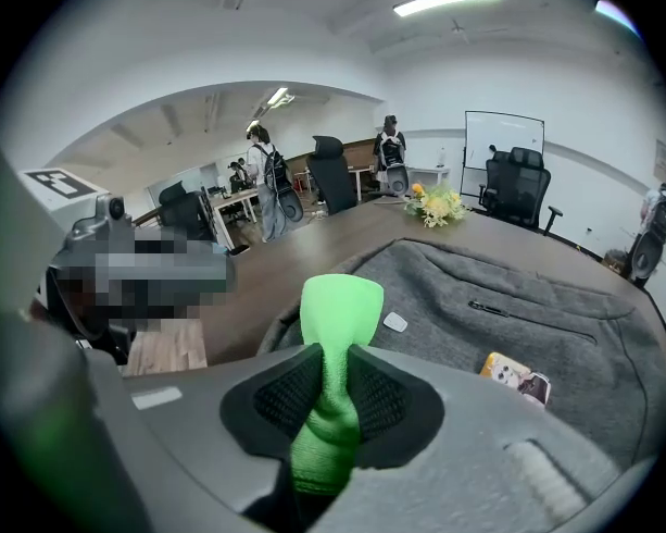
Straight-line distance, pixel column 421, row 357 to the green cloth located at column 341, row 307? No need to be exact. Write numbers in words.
Nine centimetres.
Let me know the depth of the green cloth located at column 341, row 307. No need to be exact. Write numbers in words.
Eleven centimetres.
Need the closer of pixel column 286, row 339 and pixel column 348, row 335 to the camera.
Pixel column 348, row 335.
